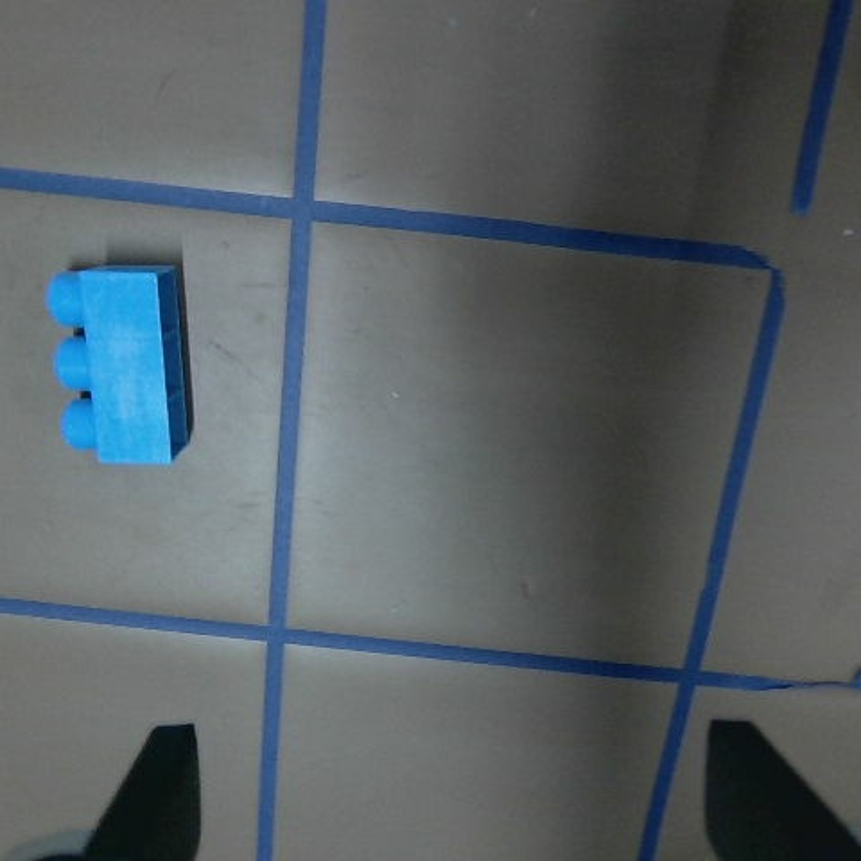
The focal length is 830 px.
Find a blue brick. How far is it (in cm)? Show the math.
Position in the image: (126, 359)
Edge pixels: (111, 266), (125, 461)
Size in pixels = √((125 − 111)² + (461 − 266)²) = 196 px
True size ≈ 9.6 cm
Depth = focal length × true size / size in pixels = 830 × 9.6 / 196 = 40.7 cm
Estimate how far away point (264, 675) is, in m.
0.488
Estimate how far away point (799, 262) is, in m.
0.410
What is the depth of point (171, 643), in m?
0.482
